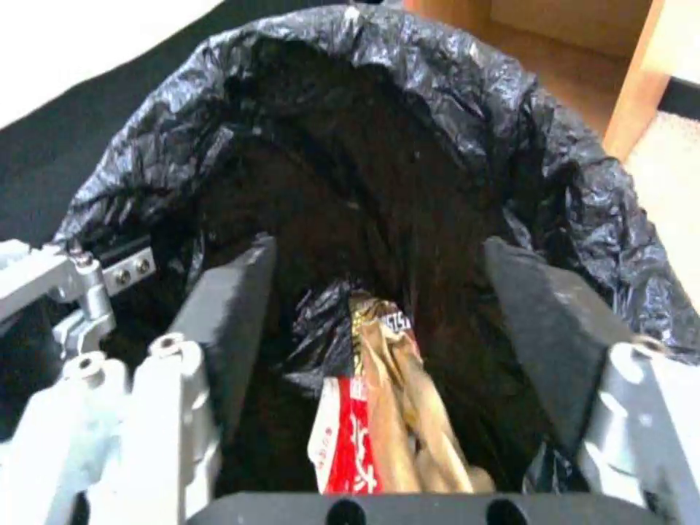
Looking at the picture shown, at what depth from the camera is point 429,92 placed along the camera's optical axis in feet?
0.61

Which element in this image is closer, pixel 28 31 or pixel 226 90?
pixel 226 90

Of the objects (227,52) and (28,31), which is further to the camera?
(28,31)

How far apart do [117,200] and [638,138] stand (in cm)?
82.9

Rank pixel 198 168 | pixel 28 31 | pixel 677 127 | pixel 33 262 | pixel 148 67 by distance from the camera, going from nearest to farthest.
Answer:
pixel 33 262
pixel 198 168
pixel 28 31
pixel 148 67
pixel 677 127

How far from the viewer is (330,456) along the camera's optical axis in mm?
288

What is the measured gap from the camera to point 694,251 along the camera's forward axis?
549mm

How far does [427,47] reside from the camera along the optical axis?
0.593 ft

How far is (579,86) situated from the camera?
651 millimetres

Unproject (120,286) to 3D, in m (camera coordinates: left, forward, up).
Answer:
(0.116, 0.177, -0.009)

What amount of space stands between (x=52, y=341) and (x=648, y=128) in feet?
3.03

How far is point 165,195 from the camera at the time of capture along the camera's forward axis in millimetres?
191

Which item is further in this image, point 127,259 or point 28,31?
point 28,31

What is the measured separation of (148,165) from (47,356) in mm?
80

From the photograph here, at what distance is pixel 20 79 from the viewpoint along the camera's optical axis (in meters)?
0.37

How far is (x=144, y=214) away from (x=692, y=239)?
0.75 metres

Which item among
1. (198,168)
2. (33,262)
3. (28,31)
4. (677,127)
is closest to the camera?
(33,262)

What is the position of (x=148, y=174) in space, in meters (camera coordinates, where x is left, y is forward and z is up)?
(0.106, 0.184, 0.035)

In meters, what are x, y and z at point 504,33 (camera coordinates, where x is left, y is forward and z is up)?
(-0.345, 0.793, 0.389)

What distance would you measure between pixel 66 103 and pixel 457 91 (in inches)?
17.98

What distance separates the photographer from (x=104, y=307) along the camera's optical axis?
0.17 metres

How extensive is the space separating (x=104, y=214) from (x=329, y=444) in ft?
0.67

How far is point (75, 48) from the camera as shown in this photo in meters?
0.39
